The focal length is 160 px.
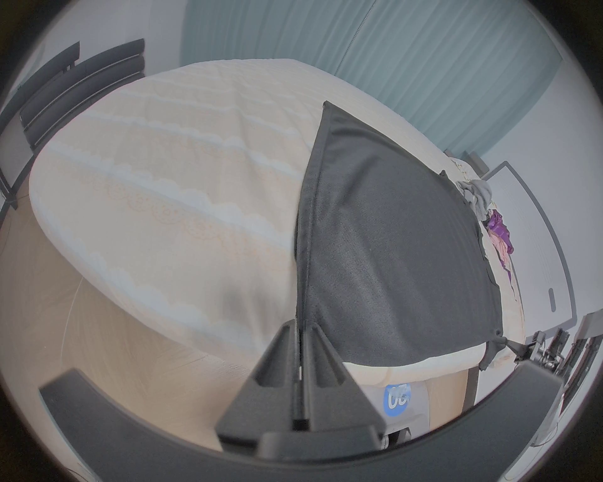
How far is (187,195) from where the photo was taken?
107 millimetres

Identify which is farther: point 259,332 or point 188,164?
point 188,164

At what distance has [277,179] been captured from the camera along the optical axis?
5.74 inches

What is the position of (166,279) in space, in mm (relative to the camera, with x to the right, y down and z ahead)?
(-85, 24, 83)

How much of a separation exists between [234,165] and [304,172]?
70 mm

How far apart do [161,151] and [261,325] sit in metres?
0.18

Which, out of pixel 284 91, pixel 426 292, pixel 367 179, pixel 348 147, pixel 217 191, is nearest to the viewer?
pixel 217 191

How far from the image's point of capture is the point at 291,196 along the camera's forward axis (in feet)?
0.47

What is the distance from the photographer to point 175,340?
8.1cm

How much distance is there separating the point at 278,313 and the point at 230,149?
15.3 centimetres

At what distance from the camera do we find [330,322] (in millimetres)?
103

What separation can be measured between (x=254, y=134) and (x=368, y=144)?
0.18 meters

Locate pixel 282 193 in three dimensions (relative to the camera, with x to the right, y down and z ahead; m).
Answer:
(-0.017, -0.042, 0.140)

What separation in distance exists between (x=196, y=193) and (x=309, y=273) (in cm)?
10.5

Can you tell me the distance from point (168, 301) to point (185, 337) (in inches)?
1.01

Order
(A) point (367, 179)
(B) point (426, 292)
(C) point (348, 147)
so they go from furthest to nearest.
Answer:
(C) point (348, 147) → (A) point (367, 179) → (B) point (426, 292)

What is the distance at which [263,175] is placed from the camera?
14.2 centimetres

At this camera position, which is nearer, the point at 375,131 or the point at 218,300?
the point at 218,300

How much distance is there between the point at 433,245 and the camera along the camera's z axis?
185 millimetres

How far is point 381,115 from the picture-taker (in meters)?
0.51

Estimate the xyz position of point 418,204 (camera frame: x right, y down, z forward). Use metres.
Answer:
(0.180, -0.057, 0.213)

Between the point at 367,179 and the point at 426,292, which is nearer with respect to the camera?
the point at 426,292

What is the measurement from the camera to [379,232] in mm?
158
